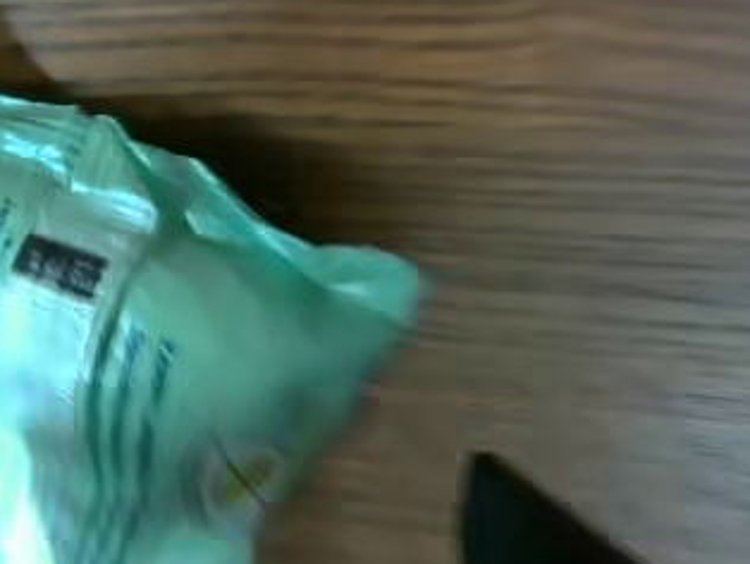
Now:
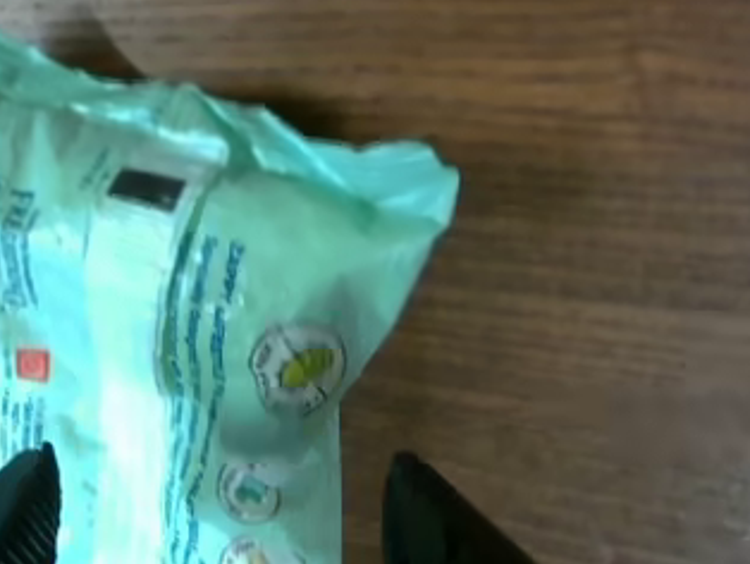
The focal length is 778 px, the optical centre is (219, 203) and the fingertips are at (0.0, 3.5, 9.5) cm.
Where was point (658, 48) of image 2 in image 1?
[574, 9]
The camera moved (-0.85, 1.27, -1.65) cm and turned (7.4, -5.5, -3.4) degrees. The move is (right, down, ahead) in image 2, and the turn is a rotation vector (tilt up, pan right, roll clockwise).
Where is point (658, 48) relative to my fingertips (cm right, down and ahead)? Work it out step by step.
Same point in image 1: (574, 9)
Lens distortion: small
With the camera's turn undone = (574, 9) rotated by (-7.4, 5.5, 3.4) degrees = (668, 130)
Disparity in y = 130 - 48 = 82 px
Pixels from centre = 130 - 203 = -73 px
Depth = (focal length * move down - pixels from centre * move ahead) / disparity = (778 * 1.27 - (-73) * (-1.65)) / 82 = (988.06 - 120.45) / 82 = 867.61 / 82 = 10.6 cm
Right of the camera = (x - centre x) * depth / focal length = (658 - 219) * 10.6 / 778 = 6.0 cm
Down from the camera = (y - centre y) * depth / focal length = (48 - 203) * 10.6 / 778 = -2.1 cm
From the fingertips = (right, down, depth) - fingertips = (6.0, -2.1, 10.6) - (0.0, 3.5, 9.5) = (6.0, -5.6, 1.1) cm
Would the fingertips close on that exact spot? no
